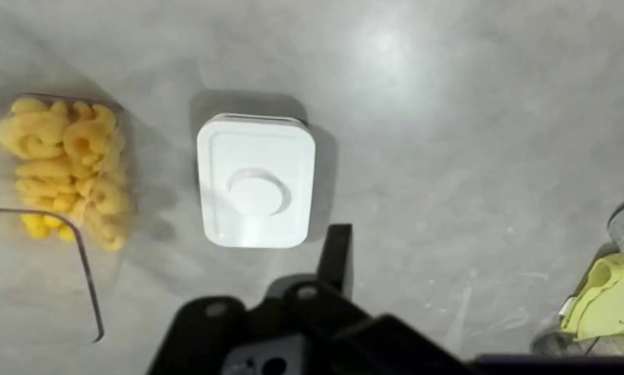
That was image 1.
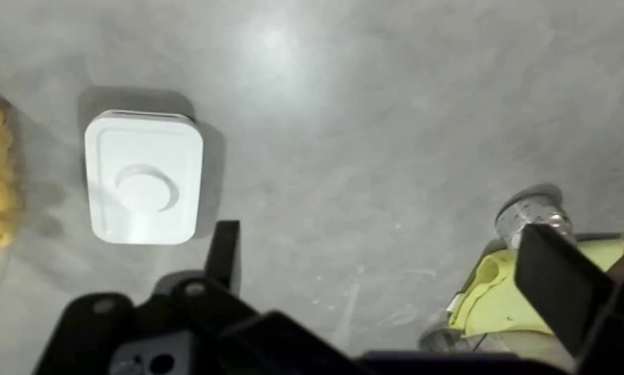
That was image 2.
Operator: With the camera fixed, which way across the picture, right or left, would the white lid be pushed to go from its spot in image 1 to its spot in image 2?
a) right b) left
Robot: b)
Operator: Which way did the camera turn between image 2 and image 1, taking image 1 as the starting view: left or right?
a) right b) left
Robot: a)
